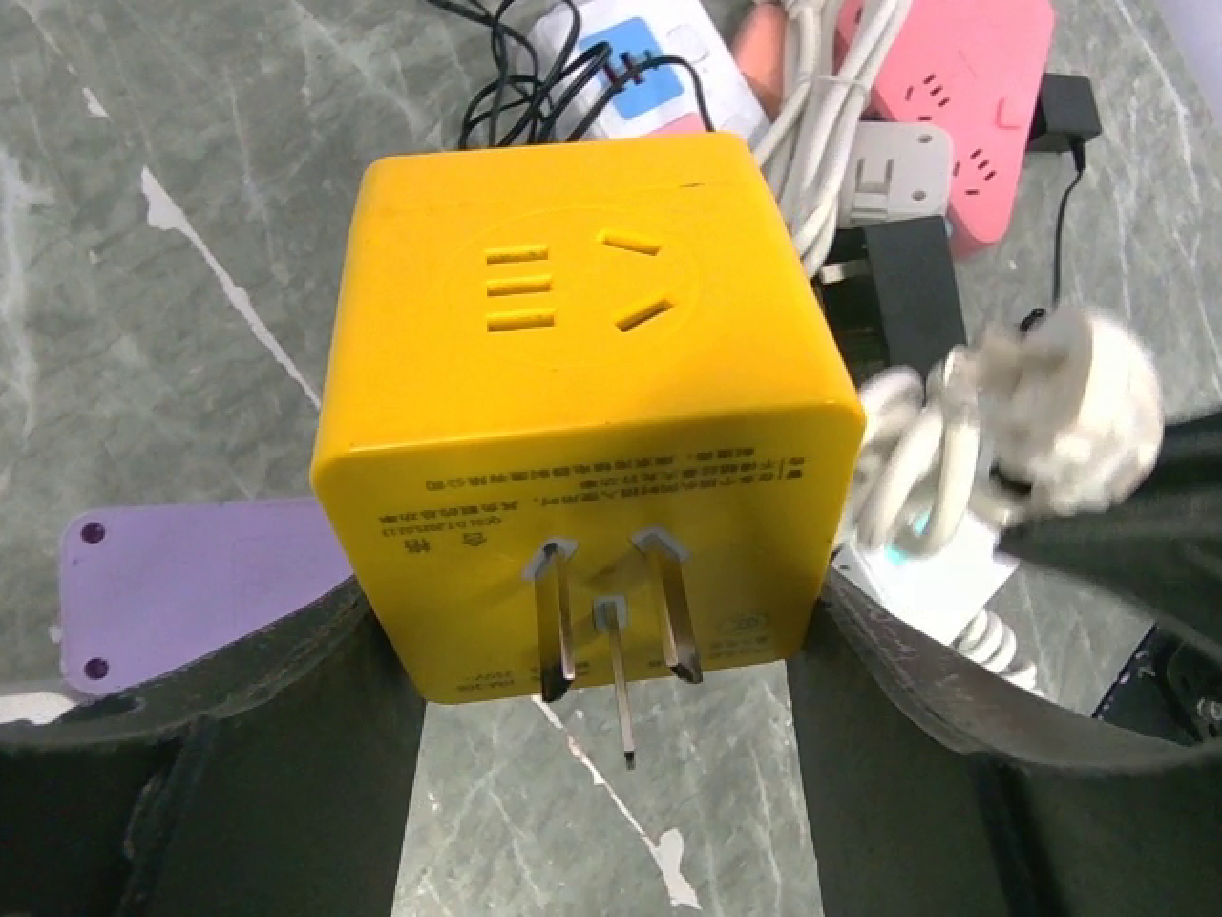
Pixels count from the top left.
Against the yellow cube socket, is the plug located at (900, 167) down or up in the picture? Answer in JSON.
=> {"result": "up"}
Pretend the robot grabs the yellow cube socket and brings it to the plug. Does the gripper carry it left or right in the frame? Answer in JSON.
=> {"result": "right"}
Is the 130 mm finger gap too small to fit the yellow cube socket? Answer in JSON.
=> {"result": false}
